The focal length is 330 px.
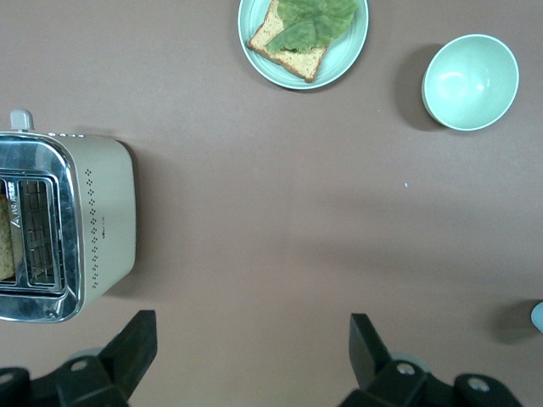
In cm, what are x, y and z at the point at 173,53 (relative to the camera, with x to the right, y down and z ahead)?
(-16.4, -25.1, 53.4)

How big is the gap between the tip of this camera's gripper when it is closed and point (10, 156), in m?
0.41

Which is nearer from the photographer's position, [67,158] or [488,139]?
[67,158]

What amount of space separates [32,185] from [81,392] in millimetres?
424

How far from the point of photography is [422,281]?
1.936 feet

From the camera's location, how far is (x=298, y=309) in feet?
2.00

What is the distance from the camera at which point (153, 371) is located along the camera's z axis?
0.64m

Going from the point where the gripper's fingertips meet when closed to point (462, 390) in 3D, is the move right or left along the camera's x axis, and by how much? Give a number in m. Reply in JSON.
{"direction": "right", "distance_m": 0.065}

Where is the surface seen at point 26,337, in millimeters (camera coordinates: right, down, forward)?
(-484, 254, 638)

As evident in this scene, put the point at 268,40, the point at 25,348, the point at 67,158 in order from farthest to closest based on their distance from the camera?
the point at 25,348 > the point at 268,40 > the point at 67,158

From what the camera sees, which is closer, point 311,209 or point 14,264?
point 14,264

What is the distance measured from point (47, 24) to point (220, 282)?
1.703 ft

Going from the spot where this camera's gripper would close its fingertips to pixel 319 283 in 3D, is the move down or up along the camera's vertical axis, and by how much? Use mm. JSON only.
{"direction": "down", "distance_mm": 77}

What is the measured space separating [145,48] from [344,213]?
430 millimetres

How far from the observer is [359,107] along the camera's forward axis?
1.770ft

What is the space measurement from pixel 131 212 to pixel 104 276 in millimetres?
117

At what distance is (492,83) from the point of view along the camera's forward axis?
497 mm

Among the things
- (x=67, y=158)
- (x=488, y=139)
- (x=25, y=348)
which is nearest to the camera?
(x=67, y=158)

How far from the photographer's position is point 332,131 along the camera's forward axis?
548 mm

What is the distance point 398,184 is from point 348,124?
0.13 metres

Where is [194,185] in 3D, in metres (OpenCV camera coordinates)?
(-0.138, -0.038, 0.573)

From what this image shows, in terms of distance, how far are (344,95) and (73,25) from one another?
456 mm

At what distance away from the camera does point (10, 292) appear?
0.44 meters

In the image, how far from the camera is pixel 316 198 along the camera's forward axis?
57.0 centimetres

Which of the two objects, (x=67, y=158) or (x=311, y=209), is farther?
(x=311, y=209)

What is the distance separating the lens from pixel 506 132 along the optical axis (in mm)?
538

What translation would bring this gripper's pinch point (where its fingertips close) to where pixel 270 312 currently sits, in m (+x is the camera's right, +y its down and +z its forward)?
(0.003, 0.134, 0.448)
